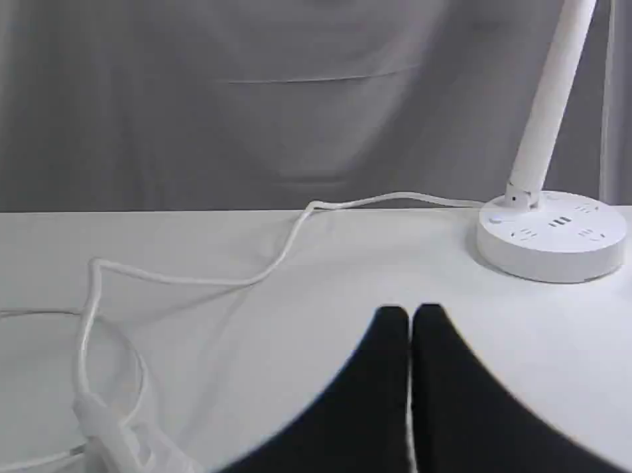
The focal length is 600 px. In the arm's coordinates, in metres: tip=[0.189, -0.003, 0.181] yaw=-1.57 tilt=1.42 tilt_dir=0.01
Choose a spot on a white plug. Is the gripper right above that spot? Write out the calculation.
White plug: at (117, 437)
Where the gripper would land: below the picture
Error right in the picture ≈ -0.150 m
Error up in the picture ≈ 0.124 m
Picture right, in the arm's axes = (cos(yaw), sin(yaw)) = (cos(-1.57), sin(-1.57)) = (0.001, -1.000)
Picture up, in the arm's axes = (-sin(yaw), cos(yaw)) = (1.000, 0.001)
Move = error right × picture right + error up × picture up = -0.150 × (0.001, -1.000) + 0.124 × (1.000, 0.001) = (0.124, 0.150) m
Goal = tip + move = (0.189, -0.003) + (0.124, 0.150) = (0.313, 0.147) m
Length of the move = √(0.124² + 0.150²) = 0.195 m
Lined up (within 0.02 m)? 0.195 ≥ 0.02, so no
